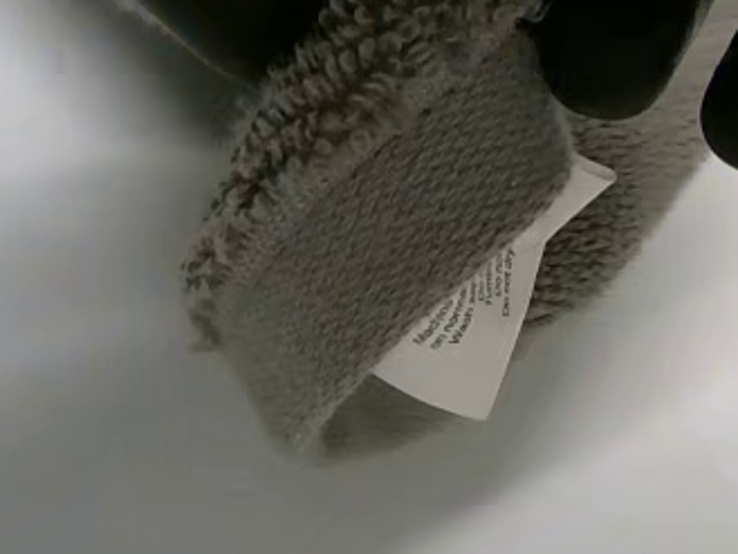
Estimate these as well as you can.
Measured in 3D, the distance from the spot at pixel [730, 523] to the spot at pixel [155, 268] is thirteen centimetres.
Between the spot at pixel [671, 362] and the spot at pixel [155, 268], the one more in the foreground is the spot at pixel [155, 268].
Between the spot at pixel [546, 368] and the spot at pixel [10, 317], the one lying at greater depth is the spot at pixel [546, 368].
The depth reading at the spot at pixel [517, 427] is eighteen centimetres.
